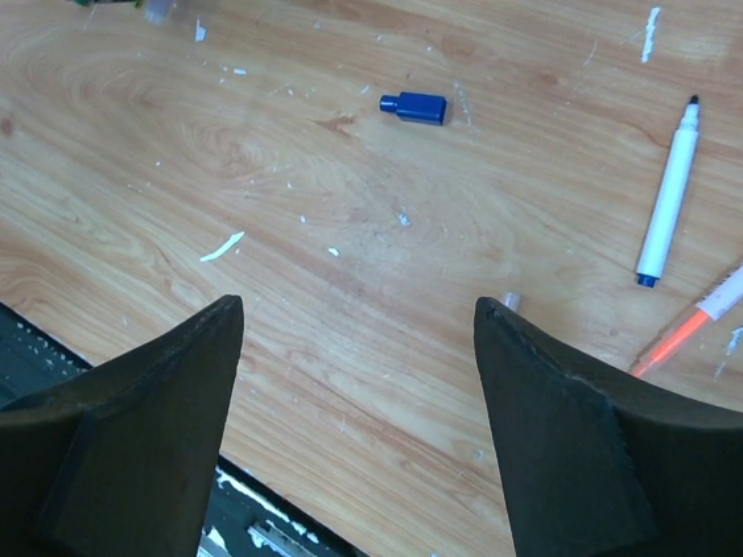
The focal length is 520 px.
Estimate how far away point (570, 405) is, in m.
0.082
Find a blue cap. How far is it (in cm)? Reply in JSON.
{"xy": [413, 107], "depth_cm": 26.1}
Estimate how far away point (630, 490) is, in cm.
6.4
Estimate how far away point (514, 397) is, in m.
0.110
